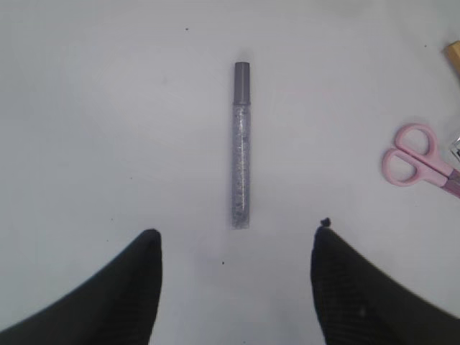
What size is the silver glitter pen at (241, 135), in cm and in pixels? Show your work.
True span ≈ 12.7 cm
Edges: (240, 228), (242, 62)
Span in pixels = √((242 − 240)² + (228 − 62)²) = 166 px
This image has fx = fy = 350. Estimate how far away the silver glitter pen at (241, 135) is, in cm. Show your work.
Depth = focal length × true span ÷ span in pixels = 350 × 12.7 ÷ 166 = 26.8 cm
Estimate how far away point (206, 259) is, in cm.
28.5
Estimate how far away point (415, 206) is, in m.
0.293
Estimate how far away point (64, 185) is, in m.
0.274
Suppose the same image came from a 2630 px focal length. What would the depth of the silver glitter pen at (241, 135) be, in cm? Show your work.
Depth = focal length × true span ÷ span in pixels = 2630 × 12.7 ÷ 166 = 201.2 cm
